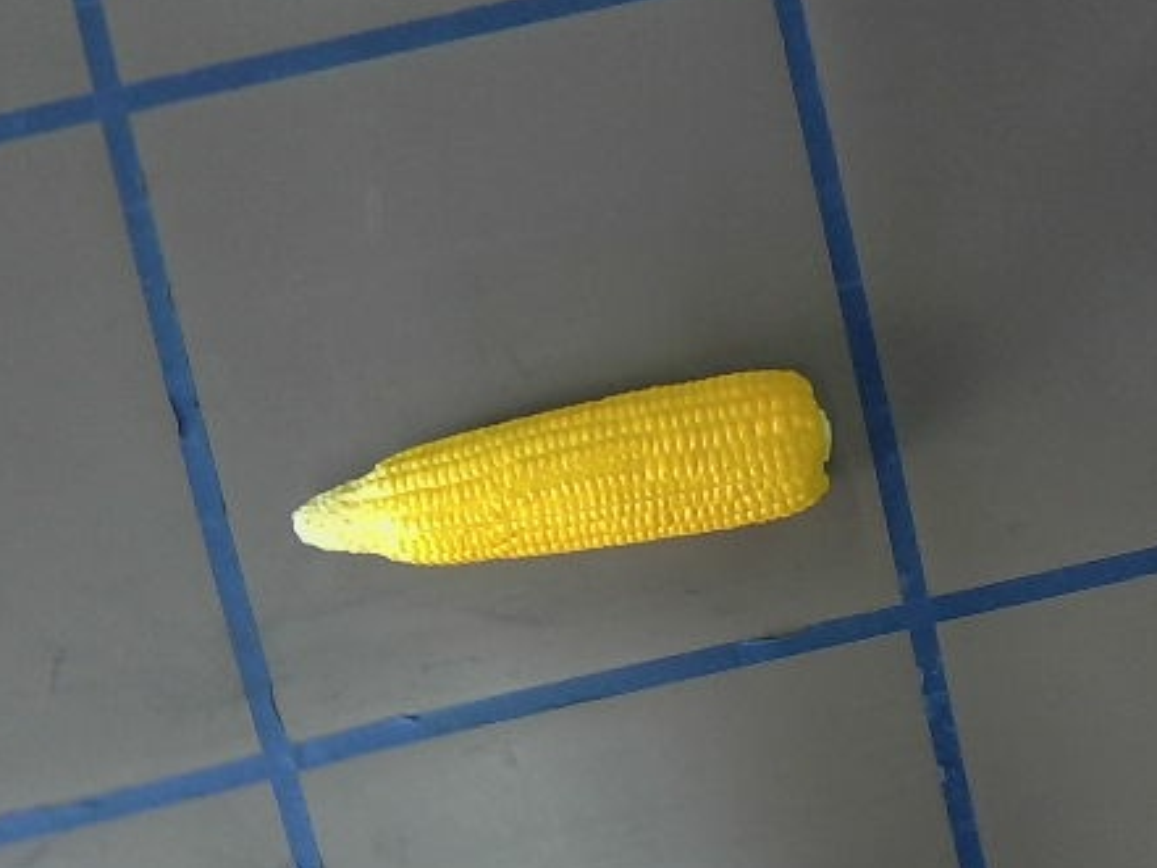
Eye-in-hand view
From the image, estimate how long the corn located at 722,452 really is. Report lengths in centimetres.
approx. 18.1 centimeters

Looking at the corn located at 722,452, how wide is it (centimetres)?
approx. 4.6 centimeters

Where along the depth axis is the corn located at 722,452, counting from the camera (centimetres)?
approx. 39.2 centimeters

